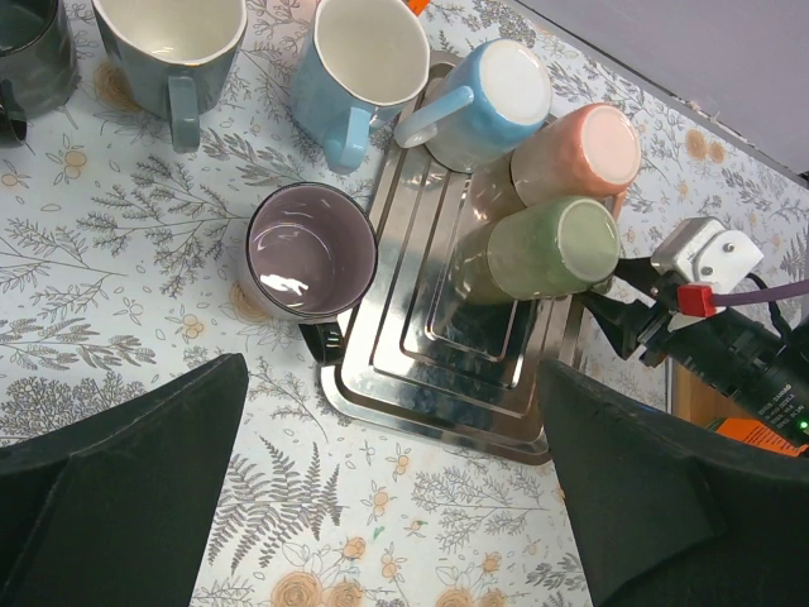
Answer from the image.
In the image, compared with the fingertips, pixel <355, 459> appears lower.
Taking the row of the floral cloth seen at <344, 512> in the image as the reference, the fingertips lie above it.
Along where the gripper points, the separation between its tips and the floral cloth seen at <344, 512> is 49 millimeters.
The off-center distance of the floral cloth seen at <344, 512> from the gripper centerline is 40 millimeters to the left.
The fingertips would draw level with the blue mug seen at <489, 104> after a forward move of 287 millimeters.
